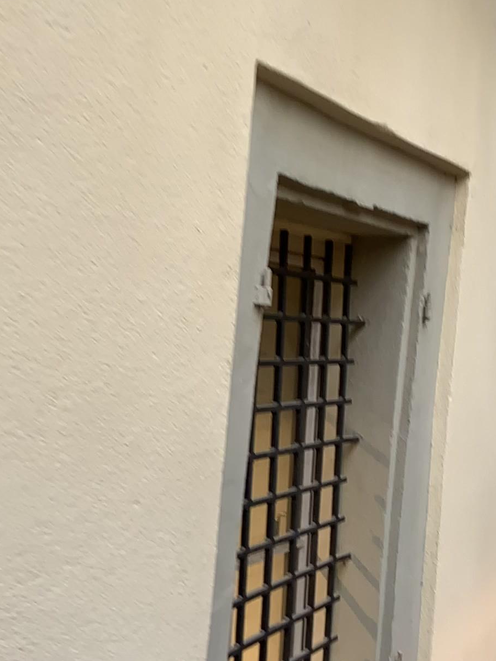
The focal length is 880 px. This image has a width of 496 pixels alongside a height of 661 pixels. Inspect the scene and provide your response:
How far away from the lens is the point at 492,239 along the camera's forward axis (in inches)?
106

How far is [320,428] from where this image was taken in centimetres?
231

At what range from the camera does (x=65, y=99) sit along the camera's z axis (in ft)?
3.57

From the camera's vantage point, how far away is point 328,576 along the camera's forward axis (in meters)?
2.41

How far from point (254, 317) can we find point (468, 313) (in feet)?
3.51

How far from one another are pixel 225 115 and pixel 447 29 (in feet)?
3.60

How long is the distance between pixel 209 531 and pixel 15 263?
646mm

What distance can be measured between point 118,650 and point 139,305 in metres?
0.51

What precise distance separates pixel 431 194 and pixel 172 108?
1.23 meters

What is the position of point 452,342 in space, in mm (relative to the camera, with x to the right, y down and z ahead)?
(585, 34, 2541)

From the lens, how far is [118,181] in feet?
3.92

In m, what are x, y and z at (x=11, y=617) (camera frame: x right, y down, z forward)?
(-0.30, 0.36, 1.09)

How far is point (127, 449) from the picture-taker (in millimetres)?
1266

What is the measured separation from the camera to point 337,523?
7.89 ft

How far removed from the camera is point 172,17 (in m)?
1.27

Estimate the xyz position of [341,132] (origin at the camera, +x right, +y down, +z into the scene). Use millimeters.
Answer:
(197, -421, 1874)

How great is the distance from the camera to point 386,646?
93.8 inches
